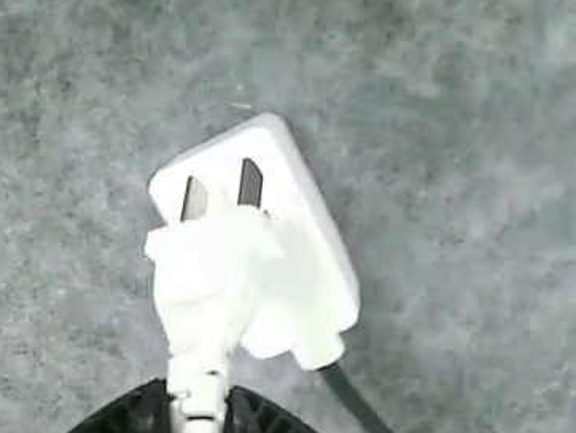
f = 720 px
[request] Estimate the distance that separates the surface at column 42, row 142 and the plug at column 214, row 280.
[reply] Somewhere around 8 cm.
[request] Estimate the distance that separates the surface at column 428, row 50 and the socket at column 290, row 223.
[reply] Somewhere around 5 cm.
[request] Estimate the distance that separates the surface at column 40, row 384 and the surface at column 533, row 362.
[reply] Somewhere around 14 cm.
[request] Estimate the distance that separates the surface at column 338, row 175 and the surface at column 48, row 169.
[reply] Somewhere around 7 cm.
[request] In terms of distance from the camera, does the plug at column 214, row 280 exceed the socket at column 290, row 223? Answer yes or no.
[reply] no
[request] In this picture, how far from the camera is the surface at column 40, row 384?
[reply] Approximately 20 cm.
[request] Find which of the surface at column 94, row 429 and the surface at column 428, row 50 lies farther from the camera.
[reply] The surface at column 428, row 50, it's more distant.
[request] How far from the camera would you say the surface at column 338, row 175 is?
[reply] Maybe 17 cm.
